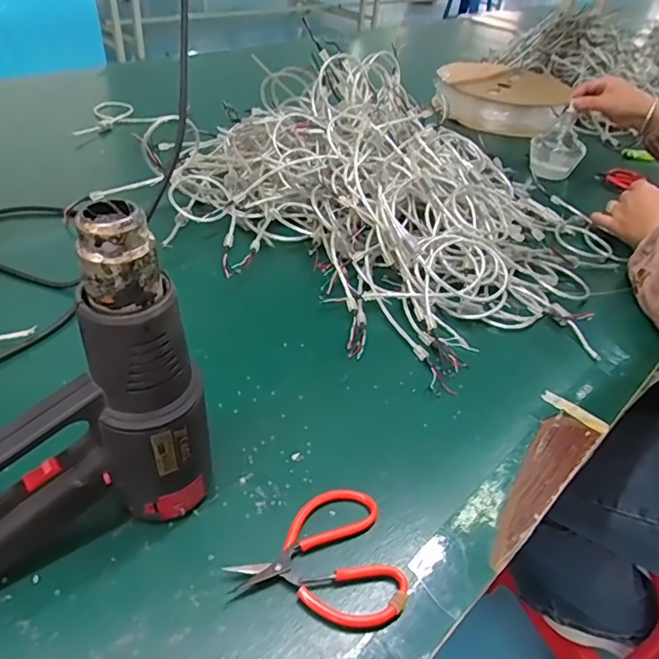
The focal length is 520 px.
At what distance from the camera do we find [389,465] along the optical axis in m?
0.431

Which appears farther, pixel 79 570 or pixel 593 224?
pixel 593 224

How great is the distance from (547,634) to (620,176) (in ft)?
2.668

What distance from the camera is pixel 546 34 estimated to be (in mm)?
1238

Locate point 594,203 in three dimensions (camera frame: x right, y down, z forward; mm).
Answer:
(461, -219, 910)

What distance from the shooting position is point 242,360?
0.510 m

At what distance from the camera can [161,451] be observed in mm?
329

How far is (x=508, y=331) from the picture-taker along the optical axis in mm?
579

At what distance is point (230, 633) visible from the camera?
0.326 meters

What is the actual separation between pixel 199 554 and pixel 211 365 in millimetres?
185

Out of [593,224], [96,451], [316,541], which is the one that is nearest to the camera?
[96,451]

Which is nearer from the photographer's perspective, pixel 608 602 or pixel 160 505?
pixel 160 505

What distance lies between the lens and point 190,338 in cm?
52.2

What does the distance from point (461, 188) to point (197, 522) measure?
482mm

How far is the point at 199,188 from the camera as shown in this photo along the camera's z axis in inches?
27.83

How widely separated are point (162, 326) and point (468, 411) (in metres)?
0.304

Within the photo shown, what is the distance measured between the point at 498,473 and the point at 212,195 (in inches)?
19.97

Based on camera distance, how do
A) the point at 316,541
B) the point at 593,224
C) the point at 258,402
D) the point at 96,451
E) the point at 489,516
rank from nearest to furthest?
the point at 96,451 → the point at 316,541 → the point at 489,516 → the point at 258,402 → the point at 593,224

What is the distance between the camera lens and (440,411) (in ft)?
1.583

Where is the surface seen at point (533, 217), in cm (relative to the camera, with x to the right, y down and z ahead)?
(29.6, -16.2, 75.5)

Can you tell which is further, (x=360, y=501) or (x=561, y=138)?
(x=561, y=138)

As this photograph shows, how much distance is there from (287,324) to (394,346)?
115 mm

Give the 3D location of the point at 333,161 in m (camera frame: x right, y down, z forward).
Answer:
(0.006, -0.217, 0.674)
